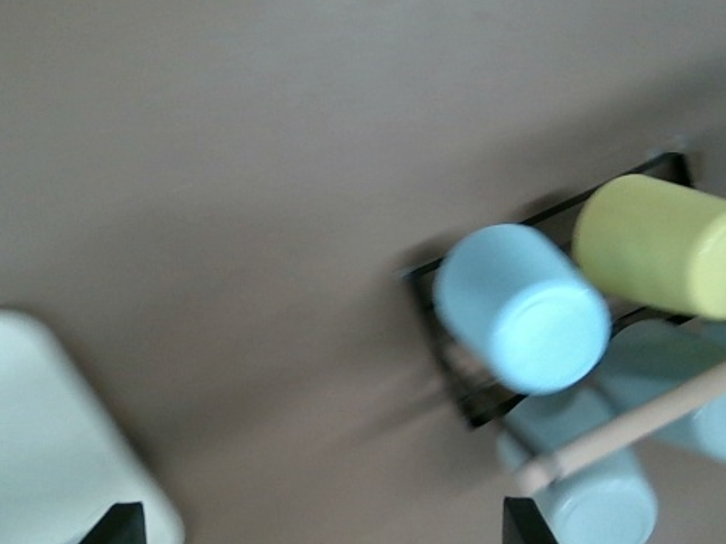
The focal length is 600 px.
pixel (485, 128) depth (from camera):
43 cm
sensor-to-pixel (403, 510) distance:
47 cm
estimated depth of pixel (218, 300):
41 cm
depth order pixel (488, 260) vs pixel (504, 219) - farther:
pixel (504, 219)
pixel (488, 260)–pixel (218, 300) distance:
19 cm
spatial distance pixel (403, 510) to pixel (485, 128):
30 cm
